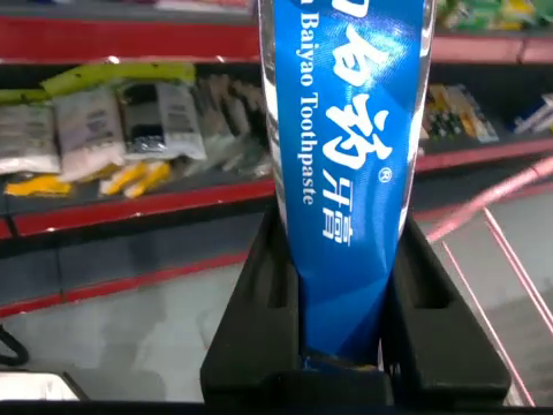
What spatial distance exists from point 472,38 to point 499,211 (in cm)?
128.4

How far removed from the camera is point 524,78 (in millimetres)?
1265

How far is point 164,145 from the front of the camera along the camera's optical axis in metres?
0.721

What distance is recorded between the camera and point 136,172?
2.423ft

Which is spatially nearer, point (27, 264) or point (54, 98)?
point (54, 98)

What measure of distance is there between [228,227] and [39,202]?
554mm

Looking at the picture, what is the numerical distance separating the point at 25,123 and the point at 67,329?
621 mm

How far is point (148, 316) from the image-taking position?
1159 mm

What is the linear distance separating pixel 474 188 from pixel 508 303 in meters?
0.505

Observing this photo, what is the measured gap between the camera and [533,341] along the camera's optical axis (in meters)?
1.485

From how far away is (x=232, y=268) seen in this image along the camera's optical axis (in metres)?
1.267

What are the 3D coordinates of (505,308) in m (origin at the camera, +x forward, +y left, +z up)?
(1.504, -0.936, -0.415)

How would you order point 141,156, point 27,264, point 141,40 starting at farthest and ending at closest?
point 27,264, point 141,156, point 141,40

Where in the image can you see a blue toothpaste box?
(345, 137)

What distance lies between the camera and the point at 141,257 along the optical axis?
3.661 ft

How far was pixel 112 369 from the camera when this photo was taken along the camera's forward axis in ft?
3.584

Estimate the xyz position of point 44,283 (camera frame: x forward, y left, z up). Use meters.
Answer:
(1.044, 0.613, -0.200)

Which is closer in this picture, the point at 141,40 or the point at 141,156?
the point at 141,40
